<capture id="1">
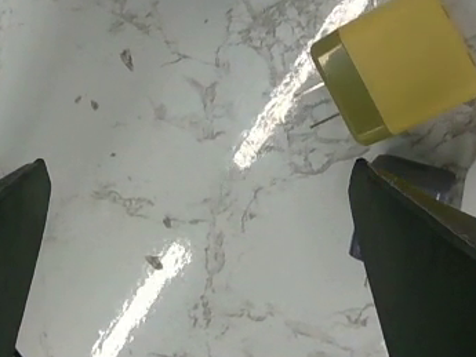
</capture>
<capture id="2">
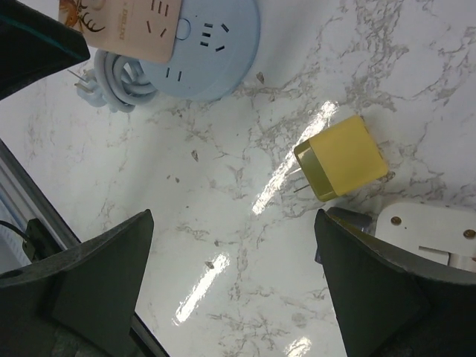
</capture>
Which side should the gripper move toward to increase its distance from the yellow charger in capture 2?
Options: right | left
left
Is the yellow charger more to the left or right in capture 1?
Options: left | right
right
